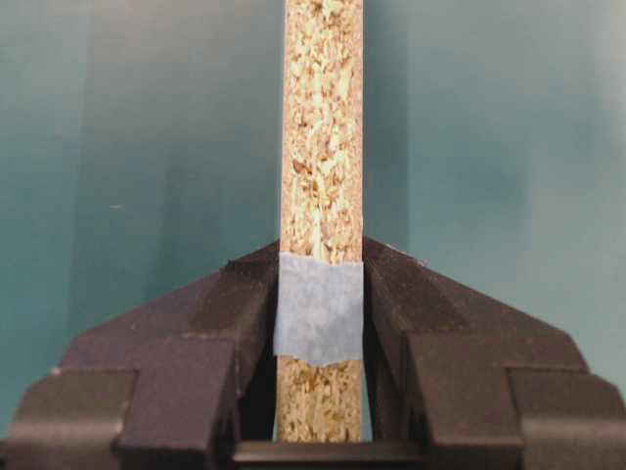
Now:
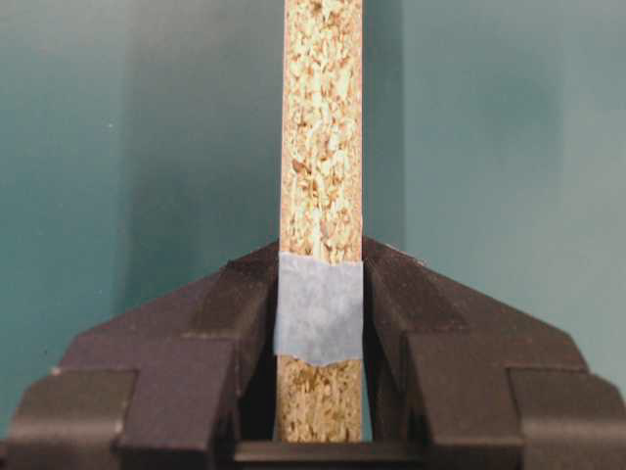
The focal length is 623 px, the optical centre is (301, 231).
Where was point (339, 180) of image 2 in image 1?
moved
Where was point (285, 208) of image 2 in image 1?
moved
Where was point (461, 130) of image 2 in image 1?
[444, 172]
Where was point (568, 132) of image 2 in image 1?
[538, 176]
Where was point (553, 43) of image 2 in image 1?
[525, 97]
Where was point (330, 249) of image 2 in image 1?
moved
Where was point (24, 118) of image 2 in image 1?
[61, 155]
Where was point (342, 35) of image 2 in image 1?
moved
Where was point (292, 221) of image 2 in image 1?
moved
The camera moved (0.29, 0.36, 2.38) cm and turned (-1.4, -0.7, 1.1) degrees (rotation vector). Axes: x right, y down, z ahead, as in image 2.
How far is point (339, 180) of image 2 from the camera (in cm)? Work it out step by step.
Match in image 1: it moved, so can't triangulate
Estimated depth: about 14.0 cm
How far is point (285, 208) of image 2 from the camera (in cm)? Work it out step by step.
Match in image 1: it moved, so can't triangulate
Estimated depth: about 14.1 cm
